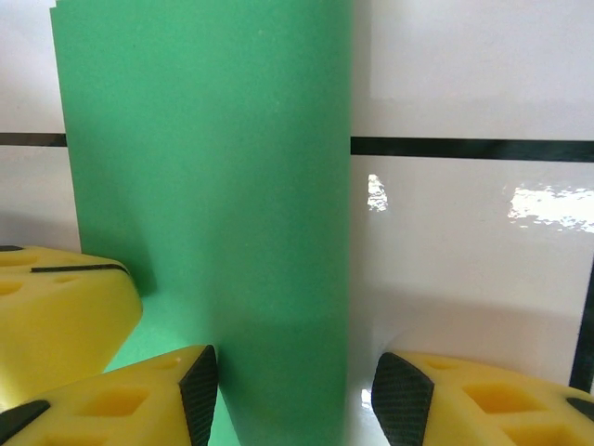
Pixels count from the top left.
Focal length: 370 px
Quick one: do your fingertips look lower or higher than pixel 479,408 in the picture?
Higher

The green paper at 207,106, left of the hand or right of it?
Left

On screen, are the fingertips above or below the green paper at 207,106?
Below

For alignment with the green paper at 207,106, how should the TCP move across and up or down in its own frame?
Left: 2.1 centimeters and up: 6.0 centimeters

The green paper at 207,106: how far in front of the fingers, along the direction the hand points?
1.4 centimeters

